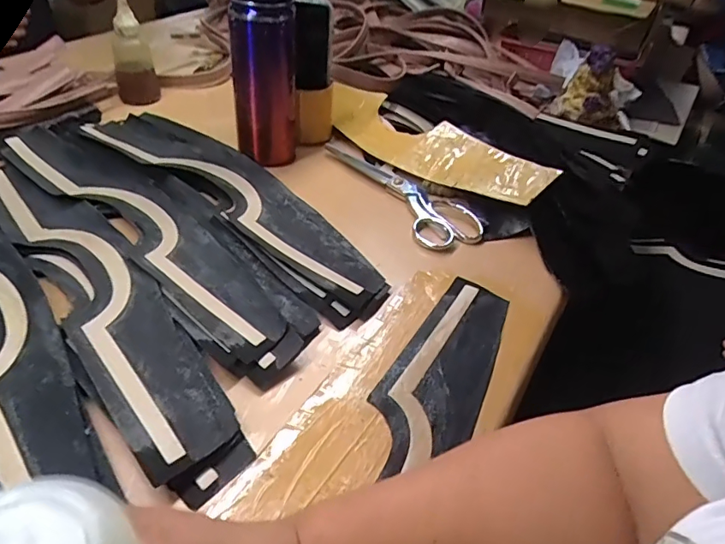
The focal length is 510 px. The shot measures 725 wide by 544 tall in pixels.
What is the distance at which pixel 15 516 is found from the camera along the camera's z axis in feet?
0.48

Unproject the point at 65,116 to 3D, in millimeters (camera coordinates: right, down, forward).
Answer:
(-381, -200, 659)

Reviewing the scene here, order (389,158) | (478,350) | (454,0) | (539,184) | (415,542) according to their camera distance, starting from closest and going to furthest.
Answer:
(415,542) < (478,350) < (539,184) < (389,158) < (454,0)

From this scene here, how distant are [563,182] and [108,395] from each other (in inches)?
18.63

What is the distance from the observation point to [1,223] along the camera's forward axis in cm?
50.5

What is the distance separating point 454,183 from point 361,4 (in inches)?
20.72

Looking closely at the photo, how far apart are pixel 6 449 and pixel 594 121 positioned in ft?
2.57

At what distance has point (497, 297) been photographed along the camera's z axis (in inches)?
19.16

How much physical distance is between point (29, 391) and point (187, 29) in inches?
36.16

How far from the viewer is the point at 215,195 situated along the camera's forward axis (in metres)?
0.56

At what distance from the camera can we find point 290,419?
379 mm

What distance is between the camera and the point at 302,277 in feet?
1.56

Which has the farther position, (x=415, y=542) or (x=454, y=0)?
(x=454, y=0)

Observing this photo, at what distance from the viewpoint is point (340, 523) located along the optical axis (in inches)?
9.26

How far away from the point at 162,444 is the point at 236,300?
0.14 metres

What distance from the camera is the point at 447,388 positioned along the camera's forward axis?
0.41m

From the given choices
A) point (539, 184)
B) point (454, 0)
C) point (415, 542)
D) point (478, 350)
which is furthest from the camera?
point (454, 0)

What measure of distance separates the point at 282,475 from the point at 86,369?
166 mm

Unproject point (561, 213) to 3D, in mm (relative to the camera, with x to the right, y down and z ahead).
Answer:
(208, -61, 536)

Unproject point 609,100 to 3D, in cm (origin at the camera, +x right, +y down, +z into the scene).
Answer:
(36.7, -25.5, 76.2)

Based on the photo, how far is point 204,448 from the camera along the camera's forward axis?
34.5 centimetres

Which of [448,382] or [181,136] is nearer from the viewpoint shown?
[448,382]
